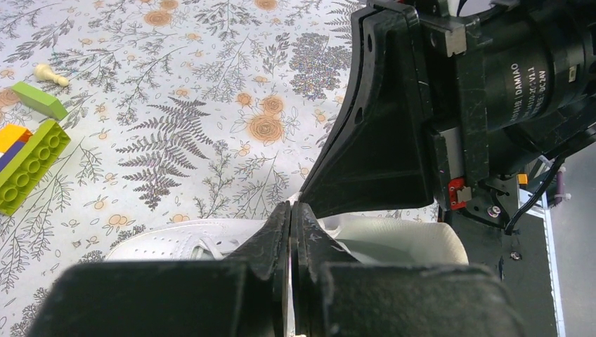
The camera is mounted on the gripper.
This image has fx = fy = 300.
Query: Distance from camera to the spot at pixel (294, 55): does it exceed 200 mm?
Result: yes
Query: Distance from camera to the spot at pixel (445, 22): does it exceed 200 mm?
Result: no
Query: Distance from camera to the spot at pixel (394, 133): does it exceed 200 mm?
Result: no
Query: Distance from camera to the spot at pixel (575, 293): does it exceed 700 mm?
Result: no
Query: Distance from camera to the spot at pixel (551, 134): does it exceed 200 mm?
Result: yes
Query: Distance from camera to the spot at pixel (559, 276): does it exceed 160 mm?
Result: yes
